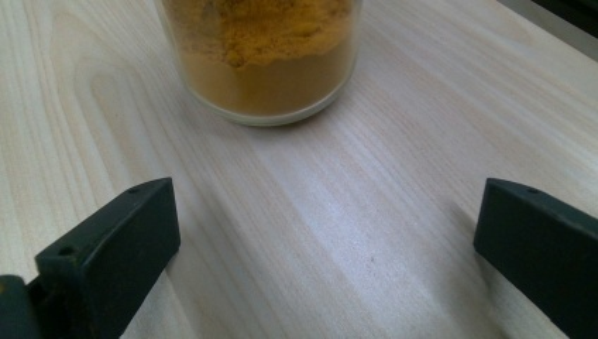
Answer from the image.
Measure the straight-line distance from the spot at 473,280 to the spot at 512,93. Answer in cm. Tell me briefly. 10.7cm
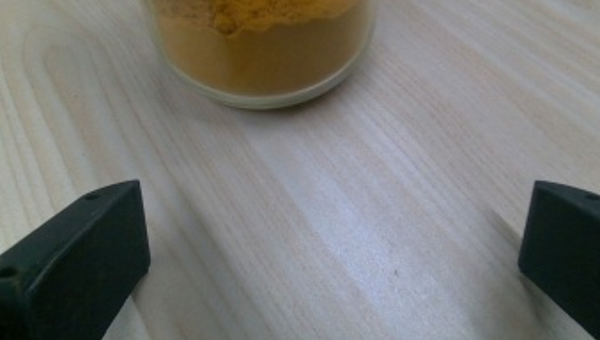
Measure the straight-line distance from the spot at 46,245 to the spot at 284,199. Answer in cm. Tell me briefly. 8.2cm
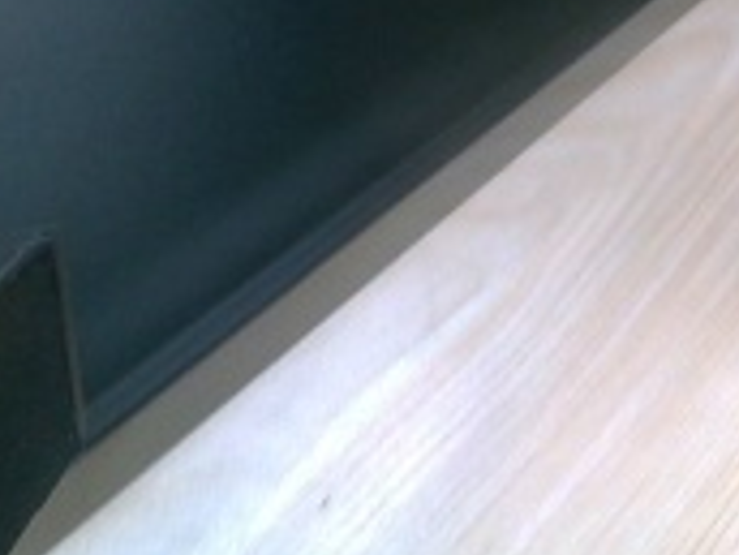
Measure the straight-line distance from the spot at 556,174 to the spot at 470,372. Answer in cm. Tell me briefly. 6.1cm
